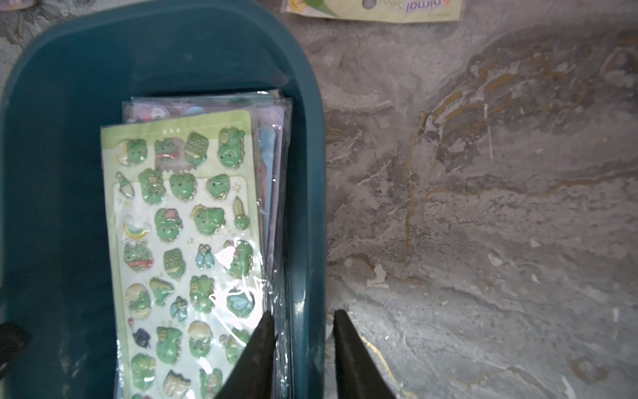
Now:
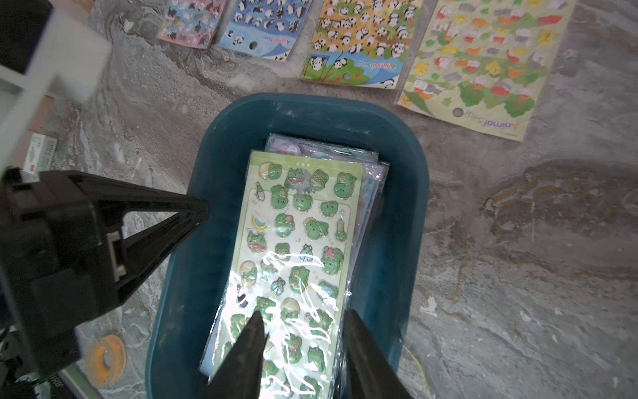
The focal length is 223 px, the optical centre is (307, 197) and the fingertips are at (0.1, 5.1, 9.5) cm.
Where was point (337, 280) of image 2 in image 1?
[250, 283]
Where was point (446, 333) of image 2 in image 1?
[403, 305]
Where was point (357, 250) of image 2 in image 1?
[272, 233]
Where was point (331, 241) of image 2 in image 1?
[232, 233]
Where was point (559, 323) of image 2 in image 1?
[537, 257]
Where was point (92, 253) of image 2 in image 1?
out of view
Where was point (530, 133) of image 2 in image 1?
[468, 5]
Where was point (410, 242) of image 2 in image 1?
[308, 209]
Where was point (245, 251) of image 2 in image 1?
[126, 272]
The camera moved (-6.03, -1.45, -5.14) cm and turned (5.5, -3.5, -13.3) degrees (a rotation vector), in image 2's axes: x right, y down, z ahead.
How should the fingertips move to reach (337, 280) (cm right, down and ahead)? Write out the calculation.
Same point in image 1: (250, 283)
Lens distortion: small
Without the rotation = (250, 283) rotated by (-5.5, 3.5, 13.3) degrees = (241, 292)
Shift in x = 241 - 337 = -96 px
Pixels from centre = 241 - 307 = -66 px
Depth = (focal length * move right - pixels from centre * move ahead) / shift = (223 * (-6.03) - (-66) * (-5.14)) / (-96) = (-1344.69 - 339.24) / (-96) = -1683.93 / (-96) = 17.5 cm
Right of the camera ≈ 2.4 cm
Down from the camera ≈ 6.1 cm
From the fingertips = (right, down, depth) - fingertips = (2.4, 6.1, 17.5) - (0.1, 5.1, 9.5) = (2.3, 1.0, 8.0) cm
Between the fingers? no
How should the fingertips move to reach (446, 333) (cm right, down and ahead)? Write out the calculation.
Same point in image 1: (403, 305)
Lens distortion: small
Without the rotation = (403, 305) rotated by (-5.5, 3.5, 13.3) degrees = (393, 359)
Shift in x = 393 - 446 = -53 px
Pixels from centre = 393 - 307 = 86 px
Depth = (focal length * move right - pixels from centre * move ahead) / shift = (223 * (-6.03) - 86 * (-5.14)) / (-53) = (-1344.69 - (-442.04)) / (-53) = -902.65 / (-53) = 17.0 cm
Right of the camera ≈ 10.7 cm
Down from the camera ≈ 9.8 cm
From the fingertips = (right, down, depth) - fingertips = (10.7, 9.8, 17.0) - (0.1, 5.1, 9.5) = (10.6, 4.7, 7.5) cm
Between the fingers? no
